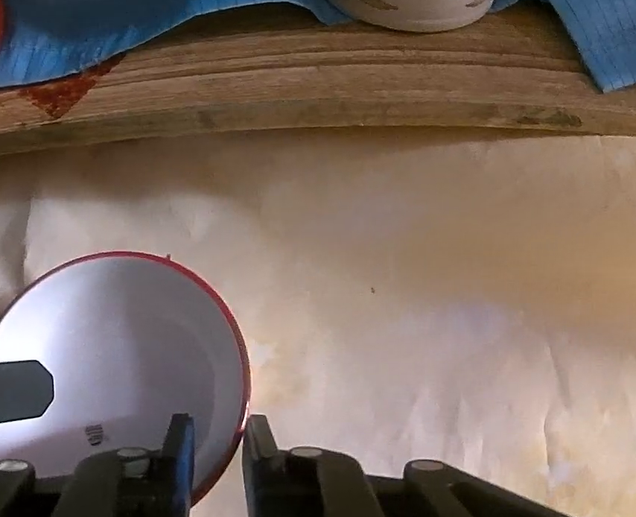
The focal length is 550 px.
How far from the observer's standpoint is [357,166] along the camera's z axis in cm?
19.3

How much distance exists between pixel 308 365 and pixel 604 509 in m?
0.127

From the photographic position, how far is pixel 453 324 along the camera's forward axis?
191mm

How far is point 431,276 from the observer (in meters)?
0.195

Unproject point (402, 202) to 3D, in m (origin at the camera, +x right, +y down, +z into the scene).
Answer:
(0.030, -0.020, 0.191)

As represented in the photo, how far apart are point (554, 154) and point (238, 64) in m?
0.108

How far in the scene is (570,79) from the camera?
0.542ft

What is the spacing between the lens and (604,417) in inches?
7.36

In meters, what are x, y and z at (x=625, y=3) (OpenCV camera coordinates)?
(0.114, -0.091, 0.161)

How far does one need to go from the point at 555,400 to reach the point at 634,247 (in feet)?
0.204

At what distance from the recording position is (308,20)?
179 millimetres

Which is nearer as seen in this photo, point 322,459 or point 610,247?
point 322,459

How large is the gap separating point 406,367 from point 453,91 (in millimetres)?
91

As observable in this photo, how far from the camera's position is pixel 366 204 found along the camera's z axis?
0.194 metres

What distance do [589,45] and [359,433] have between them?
5.95 inches

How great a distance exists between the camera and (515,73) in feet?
0.545

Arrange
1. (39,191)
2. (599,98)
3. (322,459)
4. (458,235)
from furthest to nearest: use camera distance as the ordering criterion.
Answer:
1. (39,191)
2. (458,235)
3. (599,98)
4. (322,459)

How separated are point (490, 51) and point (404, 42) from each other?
0.096 feet

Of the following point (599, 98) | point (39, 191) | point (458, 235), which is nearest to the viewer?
point (599, 98)

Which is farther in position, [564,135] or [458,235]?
[458,235]

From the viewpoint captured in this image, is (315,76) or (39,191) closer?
(315,76)

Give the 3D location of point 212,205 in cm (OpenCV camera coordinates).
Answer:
(-3.9, -2.0, 20.3)

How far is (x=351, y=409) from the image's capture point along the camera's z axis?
17.4cm
